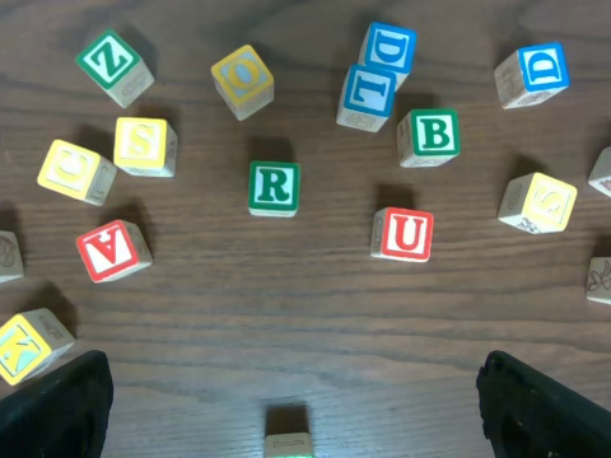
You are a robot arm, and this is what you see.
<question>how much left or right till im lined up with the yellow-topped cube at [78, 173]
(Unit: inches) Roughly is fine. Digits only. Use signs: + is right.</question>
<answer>-5</answer>
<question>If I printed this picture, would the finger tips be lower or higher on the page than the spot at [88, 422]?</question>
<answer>higher</answer>
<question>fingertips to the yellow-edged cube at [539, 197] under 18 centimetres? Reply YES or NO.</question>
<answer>NO</answer>
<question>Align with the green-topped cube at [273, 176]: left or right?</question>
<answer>left</answer>
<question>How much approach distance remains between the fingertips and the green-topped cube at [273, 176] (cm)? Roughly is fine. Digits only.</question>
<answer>17</answer>
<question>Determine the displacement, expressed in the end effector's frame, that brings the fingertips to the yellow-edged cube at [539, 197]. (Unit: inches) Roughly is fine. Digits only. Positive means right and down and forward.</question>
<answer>[6, 1, 7]</answer>
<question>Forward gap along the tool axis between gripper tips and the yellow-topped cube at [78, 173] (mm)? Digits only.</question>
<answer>163</answer>
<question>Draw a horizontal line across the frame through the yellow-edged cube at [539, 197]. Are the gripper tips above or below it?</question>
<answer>below</answer>
